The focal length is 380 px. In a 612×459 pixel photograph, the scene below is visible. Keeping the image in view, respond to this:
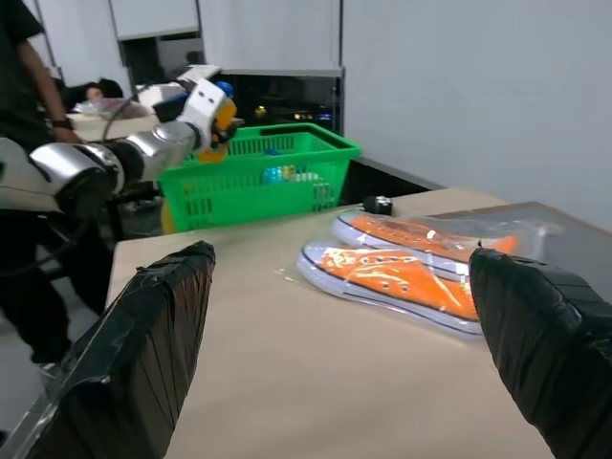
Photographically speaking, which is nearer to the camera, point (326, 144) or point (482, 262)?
point (482, 262)

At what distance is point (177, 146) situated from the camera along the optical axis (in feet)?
1.61

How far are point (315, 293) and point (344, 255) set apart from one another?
0.06 meters

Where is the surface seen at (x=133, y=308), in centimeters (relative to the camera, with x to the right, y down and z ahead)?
(-2.9, 1.4, 6.5)

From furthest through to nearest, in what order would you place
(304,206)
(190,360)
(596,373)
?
(304,206) > (190,360) > (596,373)

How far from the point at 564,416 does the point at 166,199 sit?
24.69 inches

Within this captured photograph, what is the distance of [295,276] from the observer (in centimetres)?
54.1

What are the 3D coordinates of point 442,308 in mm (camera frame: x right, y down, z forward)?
(148, 84, 400)

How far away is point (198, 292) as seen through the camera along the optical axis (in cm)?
8.9

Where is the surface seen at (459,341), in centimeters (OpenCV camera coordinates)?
(16.6, 11.9, 39.9)

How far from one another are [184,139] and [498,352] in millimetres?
483

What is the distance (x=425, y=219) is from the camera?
54.4 centimetres

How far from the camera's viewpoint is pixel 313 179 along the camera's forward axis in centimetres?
74.9

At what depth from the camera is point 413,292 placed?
422 millimetres

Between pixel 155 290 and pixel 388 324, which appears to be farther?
pixel 388 324

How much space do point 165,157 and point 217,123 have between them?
10.8 cm

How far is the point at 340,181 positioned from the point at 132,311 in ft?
2.39

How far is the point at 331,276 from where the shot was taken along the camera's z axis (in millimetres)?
481

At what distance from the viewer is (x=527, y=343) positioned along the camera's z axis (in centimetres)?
7.3

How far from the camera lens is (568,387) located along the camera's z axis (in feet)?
0.21

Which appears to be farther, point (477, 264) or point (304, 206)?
point (304, 206)

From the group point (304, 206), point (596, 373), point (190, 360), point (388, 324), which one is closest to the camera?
point (596, 373)

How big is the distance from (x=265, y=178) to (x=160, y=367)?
649 mm
